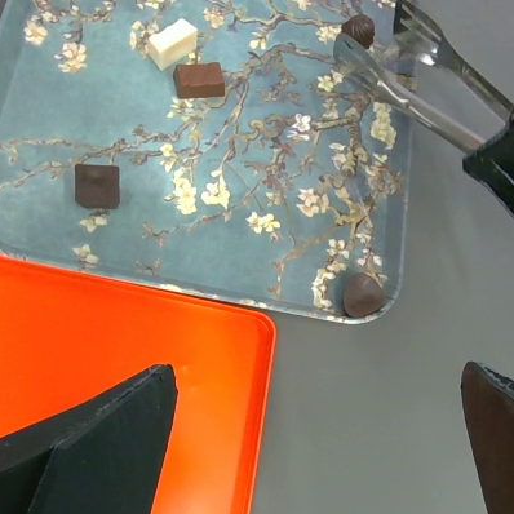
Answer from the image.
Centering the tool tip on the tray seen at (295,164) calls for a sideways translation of 0.7 inches left.
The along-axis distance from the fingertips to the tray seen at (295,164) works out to 10.2 inches.
